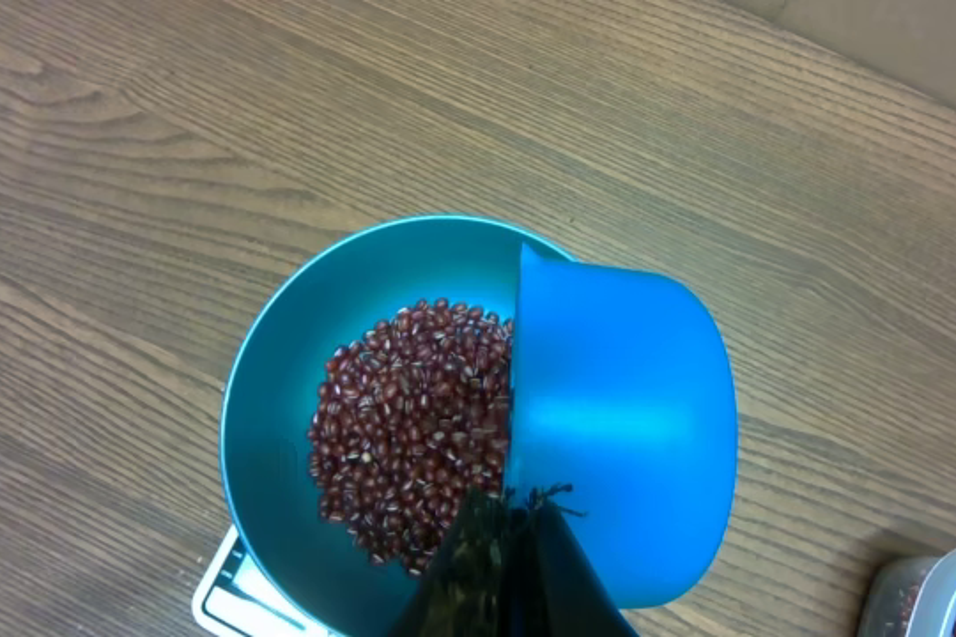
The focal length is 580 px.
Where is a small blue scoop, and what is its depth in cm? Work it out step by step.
Location: (625, 414)
Opposite edges: (512, 423), (734, 437)
Size in pixels = √((734 - 512)² + (437 - 423)²) = 222 px
Physical size ≈ 4.3 cm
Distance from the camera = focal length × physical size / size in pixels = 580 × 4.3 / 222 = 11.2 cm
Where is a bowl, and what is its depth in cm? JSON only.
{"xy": [445, 255], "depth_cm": 25.9}
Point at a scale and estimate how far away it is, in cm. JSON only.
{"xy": [239, 607], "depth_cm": 27.6}
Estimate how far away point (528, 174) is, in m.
0.354
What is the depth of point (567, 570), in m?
0.066
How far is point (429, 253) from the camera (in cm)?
25.6
